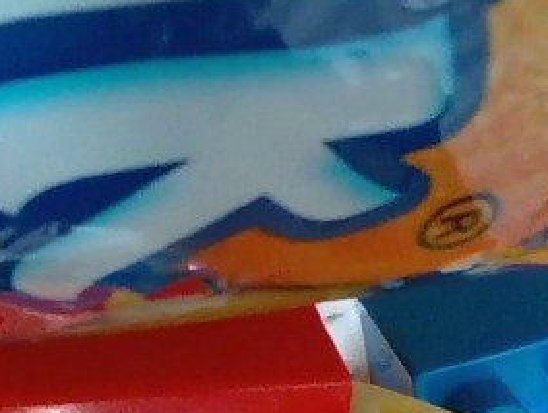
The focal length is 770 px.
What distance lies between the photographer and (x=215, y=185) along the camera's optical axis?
1.81 inches

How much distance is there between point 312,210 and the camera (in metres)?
0.05

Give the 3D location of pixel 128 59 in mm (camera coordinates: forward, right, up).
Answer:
(38, -7, 8)

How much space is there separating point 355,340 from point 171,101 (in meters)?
0.09

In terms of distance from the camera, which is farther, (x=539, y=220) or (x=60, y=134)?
(x=539, y=220)

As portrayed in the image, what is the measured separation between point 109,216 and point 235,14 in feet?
0.05

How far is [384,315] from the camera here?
113 millimetres

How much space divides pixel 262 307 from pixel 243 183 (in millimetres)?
19

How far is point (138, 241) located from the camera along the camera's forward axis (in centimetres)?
4.7

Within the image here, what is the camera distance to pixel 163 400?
76 mm

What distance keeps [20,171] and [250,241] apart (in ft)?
0.06

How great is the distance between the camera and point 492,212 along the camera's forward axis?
5.8cm

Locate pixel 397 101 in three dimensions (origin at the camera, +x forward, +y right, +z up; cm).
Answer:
(4.6, 0.7, 0.6)

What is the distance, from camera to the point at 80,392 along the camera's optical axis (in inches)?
2.93

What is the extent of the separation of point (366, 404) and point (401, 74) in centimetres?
5.1

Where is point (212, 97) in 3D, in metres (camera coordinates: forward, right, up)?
(0.042, -0.003, 0.006)

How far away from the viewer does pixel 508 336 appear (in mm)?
105

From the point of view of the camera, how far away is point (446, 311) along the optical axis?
0.11 m

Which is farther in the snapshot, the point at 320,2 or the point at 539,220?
the point at 539,220

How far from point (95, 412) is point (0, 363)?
0.038 ft
